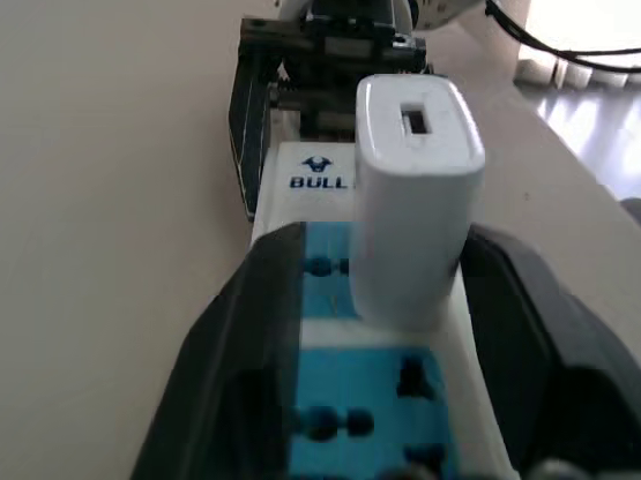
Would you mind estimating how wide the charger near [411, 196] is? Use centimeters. 2.3
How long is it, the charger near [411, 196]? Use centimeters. 6.1
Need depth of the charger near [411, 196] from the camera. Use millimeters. 82
